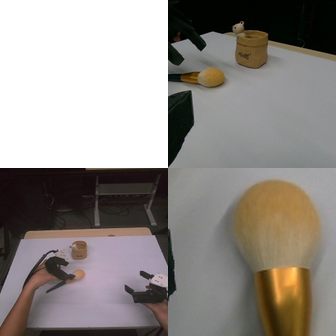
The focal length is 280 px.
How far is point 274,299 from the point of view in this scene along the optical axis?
0.136 metres

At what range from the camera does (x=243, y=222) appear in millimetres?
141

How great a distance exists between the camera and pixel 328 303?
16.0cm

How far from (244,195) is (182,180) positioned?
0.184ft

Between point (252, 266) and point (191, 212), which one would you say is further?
point (191, 212)

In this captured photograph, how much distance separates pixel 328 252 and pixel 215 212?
74 mm

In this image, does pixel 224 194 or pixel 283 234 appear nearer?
pixel 283 234

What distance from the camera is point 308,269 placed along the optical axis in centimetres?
14.4

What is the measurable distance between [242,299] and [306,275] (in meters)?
0.040

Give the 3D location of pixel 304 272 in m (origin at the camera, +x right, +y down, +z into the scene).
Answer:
(0.026, 0.010, 0.142)

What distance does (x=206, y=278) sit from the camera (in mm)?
164

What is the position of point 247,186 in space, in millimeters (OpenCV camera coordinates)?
(-3, -43, 182)

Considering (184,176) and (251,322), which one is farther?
(184,176)

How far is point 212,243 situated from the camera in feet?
0.557

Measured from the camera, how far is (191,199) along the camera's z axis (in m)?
0.178

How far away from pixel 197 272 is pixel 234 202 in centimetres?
5.0

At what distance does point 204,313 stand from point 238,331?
21 millimetres

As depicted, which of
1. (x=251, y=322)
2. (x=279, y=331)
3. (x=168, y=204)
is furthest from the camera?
(x=168, y=204)

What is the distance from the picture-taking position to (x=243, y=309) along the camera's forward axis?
0.159 metres

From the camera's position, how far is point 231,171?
0.185 metres

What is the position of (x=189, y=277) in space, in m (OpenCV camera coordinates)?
(-0.036, 0.014, 0.164)

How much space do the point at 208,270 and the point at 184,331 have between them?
35mm

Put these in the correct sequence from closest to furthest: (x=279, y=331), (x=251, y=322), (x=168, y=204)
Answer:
(x=279, y=331)
(x=251, y=322)
(x=168, y=204)
